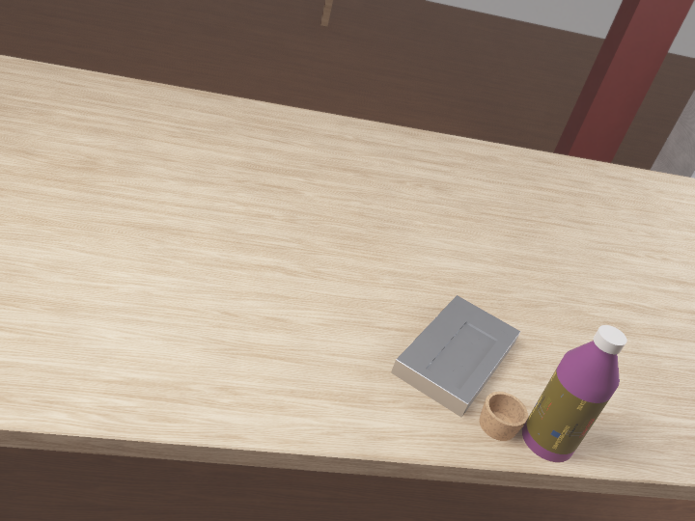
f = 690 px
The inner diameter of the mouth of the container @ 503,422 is 4.3 cm.
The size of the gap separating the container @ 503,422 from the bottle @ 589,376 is 0.5 cm.
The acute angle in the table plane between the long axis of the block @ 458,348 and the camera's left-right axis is 57°.
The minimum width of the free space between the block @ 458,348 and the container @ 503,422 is 1.4 cm.
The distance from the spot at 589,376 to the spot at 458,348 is 19.3 cm.
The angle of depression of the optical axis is 36°.
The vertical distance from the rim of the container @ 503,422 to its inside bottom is 2.8 cm.
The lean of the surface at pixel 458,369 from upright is 90°.
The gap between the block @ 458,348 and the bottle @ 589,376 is 6.4 cm.
